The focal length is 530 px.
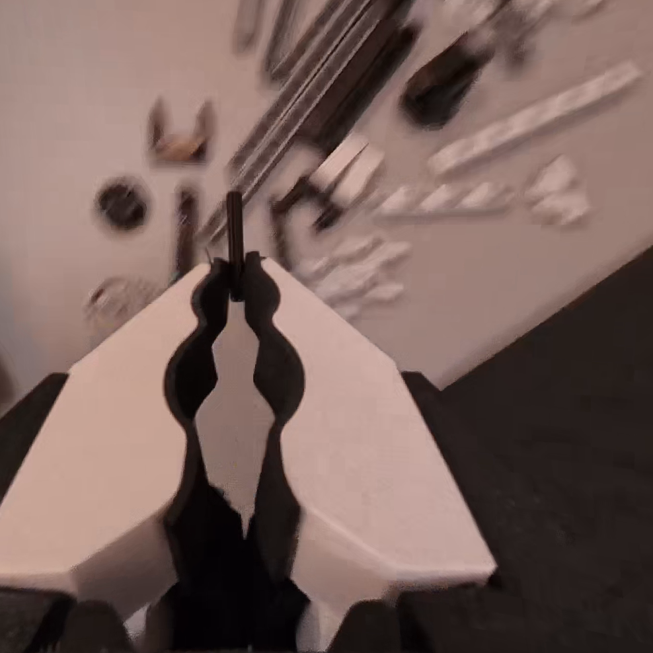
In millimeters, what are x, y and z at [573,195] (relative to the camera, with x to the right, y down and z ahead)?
(92, -51, 227)

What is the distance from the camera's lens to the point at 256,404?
20.2 cm

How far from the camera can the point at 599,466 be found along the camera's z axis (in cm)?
19.2

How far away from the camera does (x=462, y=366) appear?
0.214m

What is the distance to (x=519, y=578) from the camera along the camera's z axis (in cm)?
6.9

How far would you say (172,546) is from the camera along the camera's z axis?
0.068 m

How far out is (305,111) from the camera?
0.218 m

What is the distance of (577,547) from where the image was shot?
0.186 meters

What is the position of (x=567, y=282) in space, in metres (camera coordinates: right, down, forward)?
(0.089, -0.017, 0.226)

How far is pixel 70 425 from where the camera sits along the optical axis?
3.11 inches

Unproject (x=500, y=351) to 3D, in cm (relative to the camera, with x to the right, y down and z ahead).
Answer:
(6.0, 0.9, 20.9)

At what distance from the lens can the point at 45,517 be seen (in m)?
0.065
